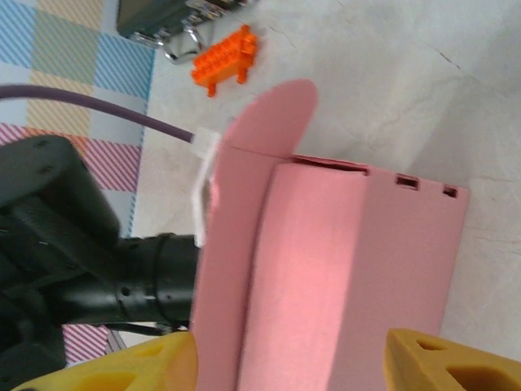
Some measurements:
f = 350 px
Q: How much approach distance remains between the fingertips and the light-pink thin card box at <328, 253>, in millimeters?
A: 48
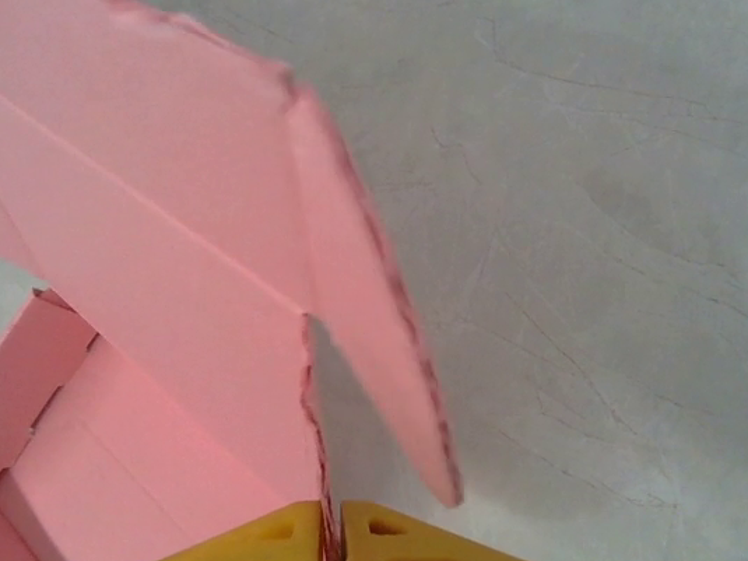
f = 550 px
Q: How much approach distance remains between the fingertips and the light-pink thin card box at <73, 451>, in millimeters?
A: 125
